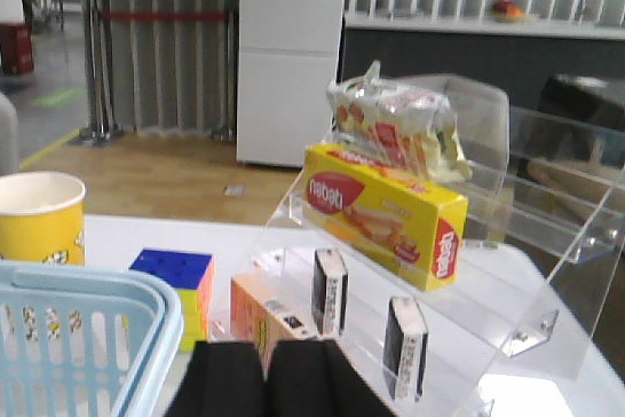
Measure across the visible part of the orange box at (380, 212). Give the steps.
Physical span ≈ 9.0 cm
Endpoints: (364, 253), (398, 169)
Span in the image = √((398 - 364)² + (253 - 169)²) = 91 px
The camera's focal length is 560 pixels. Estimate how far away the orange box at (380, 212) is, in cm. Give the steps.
Depth = focal length × physical span / span in the image = 560 × 9.0 / 91 = 55.4 cm
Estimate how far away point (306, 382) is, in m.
0.100
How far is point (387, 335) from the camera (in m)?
0.496
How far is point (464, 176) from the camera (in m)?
0.533
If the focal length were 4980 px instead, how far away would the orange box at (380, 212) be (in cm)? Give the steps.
Depth = focal length × physical span / span in the image = 4980 × 9.0 / 91 = 492.5 cm
